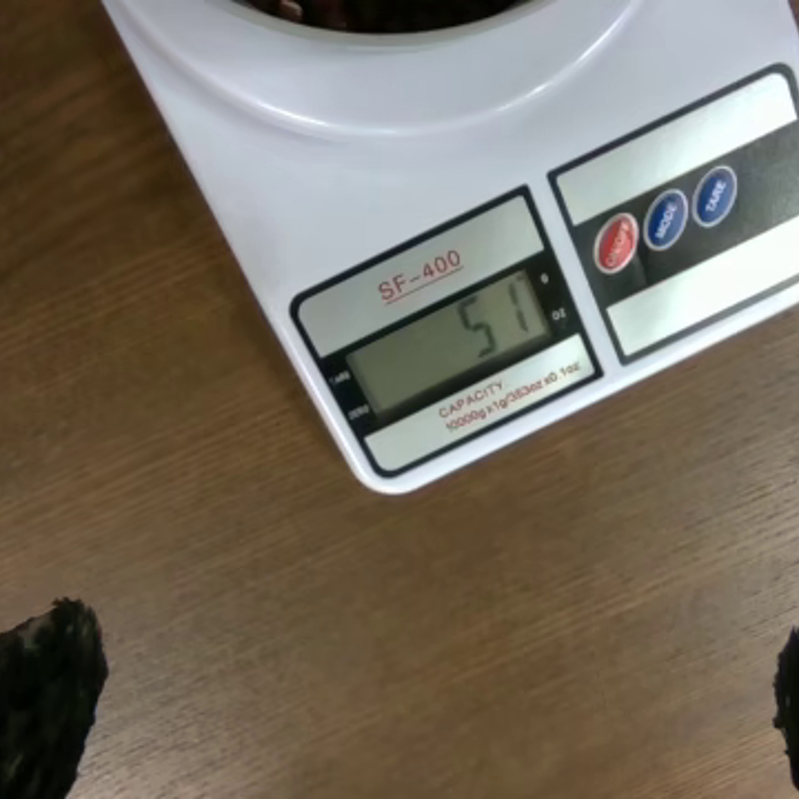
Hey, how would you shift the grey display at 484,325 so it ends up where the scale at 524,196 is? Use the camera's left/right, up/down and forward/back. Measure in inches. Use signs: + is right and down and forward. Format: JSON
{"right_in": 0.4, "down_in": -1.2, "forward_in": -0.3}
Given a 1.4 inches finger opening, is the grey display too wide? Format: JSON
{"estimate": false}
